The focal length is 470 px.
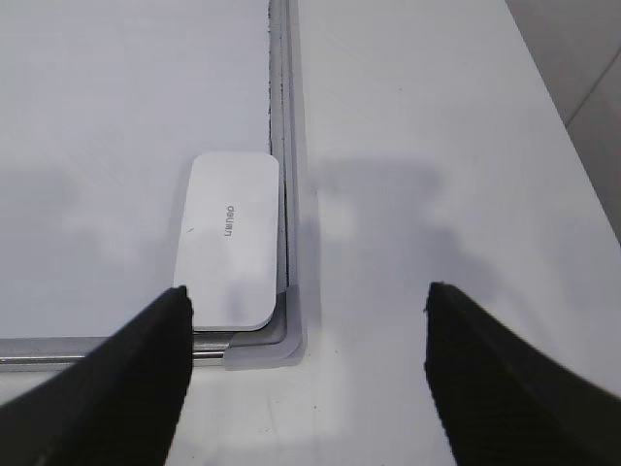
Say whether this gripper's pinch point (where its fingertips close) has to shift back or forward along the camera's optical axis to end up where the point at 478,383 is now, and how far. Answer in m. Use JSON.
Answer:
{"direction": "back", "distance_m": 0.031}

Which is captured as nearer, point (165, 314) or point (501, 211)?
point (165, 314)

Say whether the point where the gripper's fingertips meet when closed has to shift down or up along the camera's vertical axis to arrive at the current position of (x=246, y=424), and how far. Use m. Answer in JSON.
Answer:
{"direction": "down", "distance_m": 0.094}

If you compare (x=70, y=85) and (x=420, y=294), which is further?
(x=70, y=85)

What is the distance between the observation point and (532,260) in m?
0.348

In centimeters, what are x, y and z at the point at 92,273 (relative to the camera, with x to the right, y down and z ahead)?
(-14.3, 3.8, 31.0)

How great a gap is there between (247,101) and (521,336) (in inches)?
10.72

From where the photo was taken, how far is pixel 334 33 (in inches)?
18.33

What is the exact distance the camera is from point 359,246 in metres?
0.341

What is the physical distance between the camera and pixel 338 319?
311mm

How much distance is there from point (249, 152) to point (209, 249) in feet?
0.294

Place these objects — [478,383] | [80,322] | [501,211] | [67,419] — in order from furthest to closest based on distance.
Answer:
[501,211]
[80,322]
[478,383]
[67,419]

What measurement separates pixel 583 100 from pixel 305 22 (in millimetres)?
388

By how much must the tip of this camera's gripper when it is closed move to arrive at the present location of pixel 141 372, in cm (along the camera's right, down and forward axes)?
(-3.0, 0.3, -3.3)

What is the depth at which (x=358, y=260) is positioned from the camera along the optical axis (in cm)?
33.5

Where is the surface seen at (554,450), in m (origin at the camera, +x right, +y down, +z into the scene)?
(0.032, 0.031, 0.063)

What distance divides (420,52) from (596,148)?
0.304m

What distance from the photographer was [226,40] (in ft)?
1.448

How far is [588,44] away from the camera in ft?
1.917

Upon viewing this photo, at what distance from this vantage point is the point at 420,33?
0.478m

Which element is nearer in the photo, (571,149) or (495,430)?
(495,430)

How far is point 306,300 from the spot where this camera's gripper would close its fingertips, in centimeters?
19.7

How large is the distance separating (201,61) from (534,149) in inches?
11.73

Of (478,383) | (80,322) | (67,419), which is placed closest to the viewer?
(67,419)

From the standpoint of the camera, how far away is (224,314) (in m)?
0.286

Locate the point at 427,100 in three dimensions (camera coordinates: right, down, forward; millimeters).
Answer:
(103, -103, 427)

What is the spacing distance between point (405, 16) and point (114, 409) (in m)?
0.492
